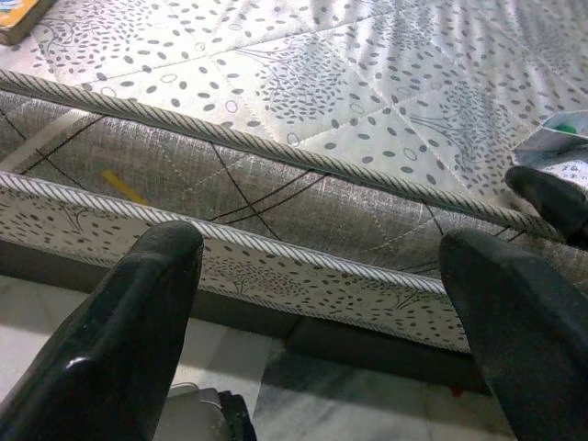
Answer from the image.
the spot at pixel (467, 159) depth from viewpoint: 24.7 cm.
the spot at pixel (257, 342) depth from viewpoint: 56.6 cm.
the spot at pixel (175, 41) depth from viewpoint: 25.1 cm.
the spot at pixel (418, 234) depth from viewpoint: 24.0 cm.
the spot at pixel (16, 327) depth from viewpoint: 51.6 cm.
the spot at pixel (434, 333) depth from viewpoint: 35.5 cm.
